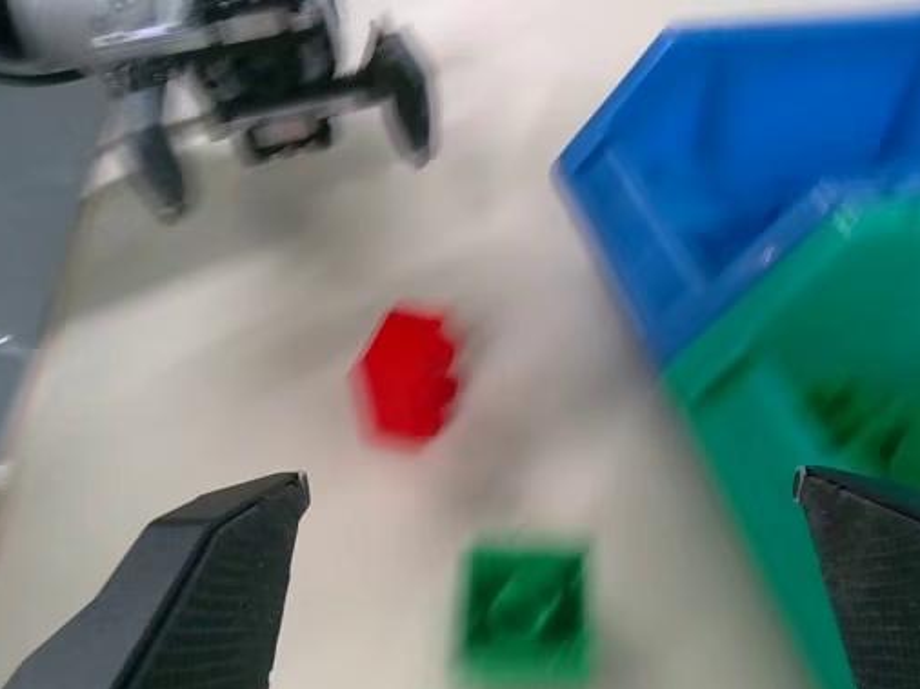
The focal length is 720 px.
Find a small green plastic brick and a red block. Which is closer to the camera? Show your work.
Small green plastic brick: pixel (524, 604), depth: about 17.1 cm
Red block: pixel (404, 377), depth: about 21.0 cm
Depths: 17.1 < 21.0
Closer: small green plastic brick
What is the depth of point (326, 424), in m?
0.245
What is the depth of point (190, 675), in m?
0.065
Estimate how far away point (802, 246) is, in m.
0.175
